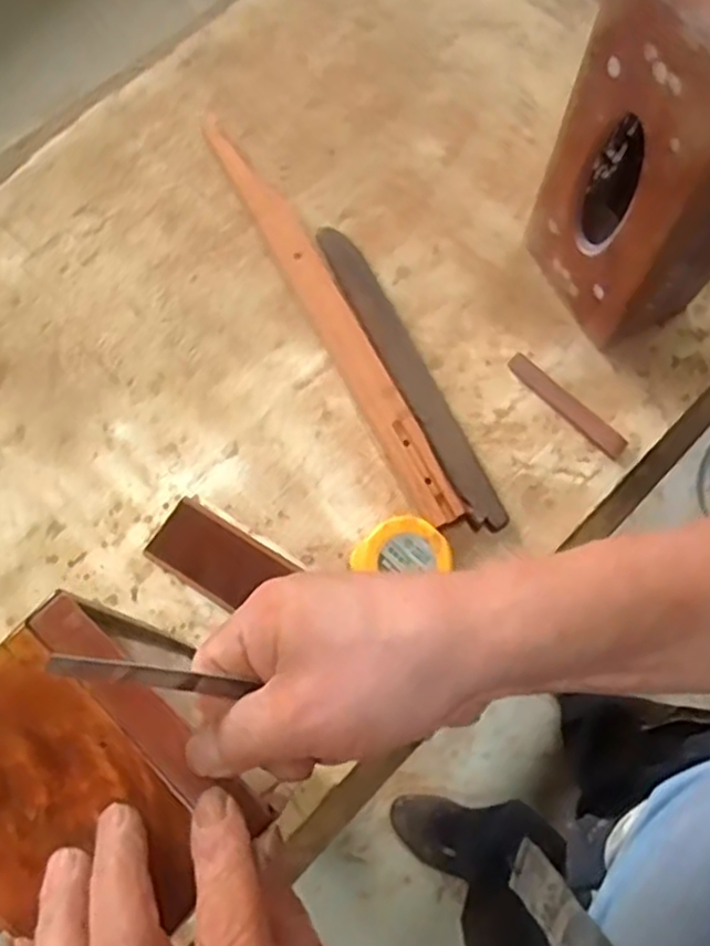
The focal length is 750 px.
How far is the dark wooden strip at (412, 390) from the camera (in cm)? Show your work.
Edges: (328, 228), (496, 532)
Physical size ≈ 28.5 cm
Size in pixels = √((496 − 328)² + (532 − 228)²) = 347 px
Distance = focal length × physical size / size in pixels = 750 × 28.5 / 347 = 61.6 cm
